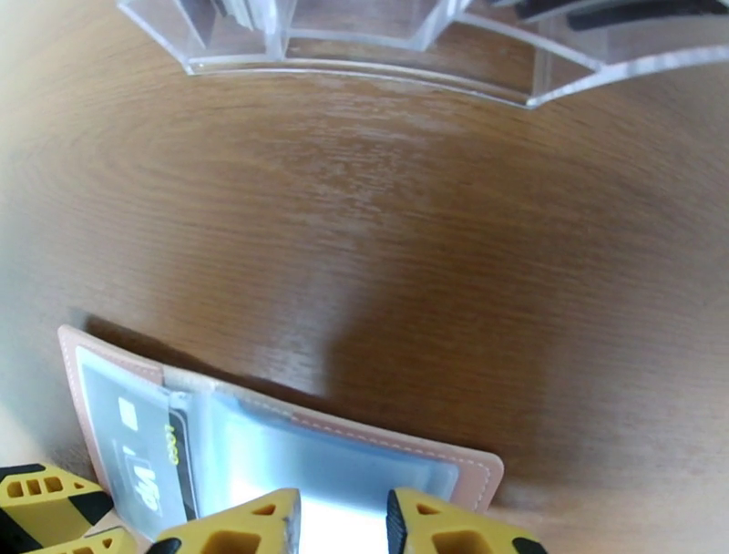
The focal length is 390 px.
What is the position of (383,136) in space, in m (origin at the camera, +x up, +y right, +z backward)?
(0.037, 0.005, -0.080)

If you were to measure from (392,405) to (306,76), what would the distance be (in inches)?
3.33

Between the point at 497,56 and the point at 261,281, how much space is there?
0.263 feet

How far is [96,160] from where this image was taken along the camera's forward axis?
3.92 inches

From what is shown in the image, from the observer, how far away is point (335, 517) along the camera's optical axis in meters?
0.105

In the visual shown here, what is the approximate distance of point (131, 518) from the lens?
13.2cm

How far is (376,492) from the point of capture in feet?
0.325

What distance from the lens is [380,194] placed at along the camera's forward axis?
8.4cm

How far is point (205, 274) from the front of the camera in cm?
9.9

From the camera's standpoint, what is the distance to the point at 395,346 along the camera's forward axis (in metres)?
0.091

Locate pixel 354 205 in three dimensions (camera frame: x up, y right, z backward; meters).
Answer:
(0.021, -0.001, -0.086)

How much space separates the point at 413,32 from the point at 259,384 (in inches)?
3.94

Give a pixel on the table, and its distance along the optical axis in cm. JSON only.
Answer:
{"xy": [410, 228], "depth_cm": 8.4}

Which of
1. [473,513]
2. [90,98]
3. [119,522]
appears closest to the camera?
[473,513]

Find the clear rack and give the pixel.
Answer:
[364,54]

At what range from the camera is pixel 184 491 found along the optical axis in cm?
11.3

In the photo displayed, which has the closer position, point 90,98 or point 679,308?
point 679,308

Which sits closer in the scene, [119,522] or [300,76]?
[300,76]
